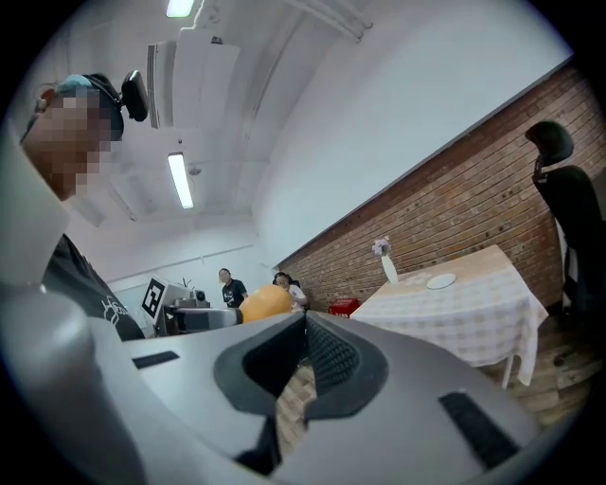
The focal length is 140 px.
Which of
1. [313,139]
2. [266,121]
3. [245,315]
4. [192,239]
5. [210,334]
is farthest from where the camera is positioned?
[192,239]

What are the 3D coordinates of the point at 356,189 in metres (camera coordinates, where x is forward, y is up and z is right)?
(1.229, 0.479, 0.478)

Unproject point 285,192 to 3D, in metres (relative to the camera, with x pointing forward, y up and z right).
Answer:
(2.239, 0.799, -0.308)

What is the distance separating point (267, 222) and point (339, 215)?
201.8 centimetres

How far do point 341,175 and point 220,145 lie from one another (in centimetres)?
199.4

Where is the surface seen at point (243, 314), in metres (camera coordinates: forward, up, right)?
(0.149, -0.085, -0.071)

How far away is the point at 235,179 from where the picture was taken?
2666 mm

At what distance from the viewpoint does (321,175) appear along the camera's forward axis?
153.6 cm

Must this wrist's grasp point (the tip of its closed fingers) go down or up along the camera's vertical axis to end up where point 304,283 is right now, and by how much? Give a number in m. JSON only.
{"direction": "down", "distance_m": 0.736}

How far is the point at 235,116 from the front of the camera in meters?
1.50

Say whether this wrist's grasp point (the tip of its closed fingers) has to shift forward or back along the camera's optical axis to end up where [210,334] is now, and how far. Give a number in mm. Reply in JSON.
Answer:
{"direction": "back", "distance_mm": 51}

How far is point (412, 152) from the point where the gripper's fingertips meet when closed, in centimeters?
122.5

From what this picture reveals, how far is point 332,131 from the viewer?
49.09 inches

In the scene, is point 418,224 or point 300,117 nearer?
point 418,224

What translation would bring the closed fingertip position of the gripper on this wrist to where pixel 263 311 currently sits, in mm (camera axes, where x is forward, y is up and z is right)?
(47, -27, -40)

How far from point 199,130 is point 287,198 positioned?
1701mm

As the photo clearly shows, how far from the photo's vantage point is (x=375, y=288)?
4.645 feet

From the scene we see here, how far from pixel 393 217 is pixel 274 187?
209.0cm

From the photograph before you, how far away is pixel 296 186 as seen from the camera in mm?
1948

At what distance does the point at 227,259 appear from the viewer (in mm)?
3208

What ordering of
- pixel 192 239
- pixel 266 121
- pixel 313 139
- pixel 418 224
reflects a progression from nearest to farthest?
pixel 418 224 → pixel 313 139 → pixel 266 121 → pixel 192 239

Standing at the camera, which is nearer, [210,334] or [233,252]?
[210,334]

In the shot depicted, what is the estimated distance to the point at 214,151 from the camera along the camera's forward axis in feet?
6.18

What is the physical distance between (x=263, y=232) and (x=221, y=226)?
45.20 inches

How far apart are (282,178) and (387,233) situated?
178.6cm

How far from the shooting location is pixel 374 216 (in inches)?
50.46

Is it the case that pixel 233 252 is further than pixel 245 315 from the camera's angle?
Yes
